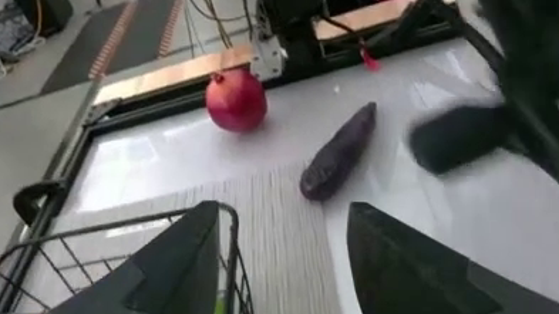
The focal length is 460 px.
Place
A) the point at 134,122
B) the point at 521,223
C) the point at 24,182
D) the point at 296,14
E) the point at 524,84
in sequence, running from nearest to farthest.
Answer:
1. the point at 524,84
2. the point at 521,223
3. the point at 296,14
4. the point at 134,122
5. the point at 24,182

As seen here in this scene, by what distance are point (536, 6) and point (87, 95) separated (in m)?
3.026

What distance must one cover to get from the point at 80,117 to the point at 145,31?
99.9 cm

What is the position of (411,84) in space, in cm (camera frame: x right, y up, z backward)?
(16.4, 9.1, -58.8)

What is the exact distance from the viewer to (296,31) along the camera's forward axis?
654 mm

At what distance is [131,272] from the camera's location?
0.226 ft

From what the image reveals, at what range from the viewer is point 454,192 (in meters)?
0.447

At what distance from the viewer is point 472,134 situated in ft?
0.754

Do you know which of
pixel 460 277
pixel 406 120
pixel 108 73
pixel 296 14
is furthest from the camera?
pixel 108 73

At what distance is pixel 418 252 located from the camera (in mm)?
81

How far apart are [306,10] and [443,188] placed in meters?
0.297

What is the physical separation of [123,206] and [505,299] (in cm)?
56.2

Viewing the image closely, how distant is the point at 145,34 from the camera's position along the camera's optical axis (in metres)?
3.358

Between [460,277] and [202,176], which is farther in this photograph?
[202,176]

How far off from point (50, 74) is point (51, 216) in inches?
126.25

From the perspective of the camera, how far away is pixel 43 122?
280.4 centimetres

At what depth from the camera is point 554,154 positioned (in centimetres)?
23.8

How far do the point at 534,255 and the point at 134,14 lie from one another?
153.72 inches

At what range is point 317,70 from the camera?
26.28 inches

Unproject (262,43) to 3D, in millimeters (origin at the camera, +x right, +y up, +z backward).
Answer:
(-28, 174, -699)

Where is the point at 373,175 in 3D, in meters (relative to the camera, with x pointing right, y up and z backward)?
(0.097, -0.019, -0.494)

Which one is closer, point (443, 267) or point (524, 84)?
point (443, 267)

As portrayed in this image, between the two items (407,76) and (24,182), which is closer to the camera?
(407,76)
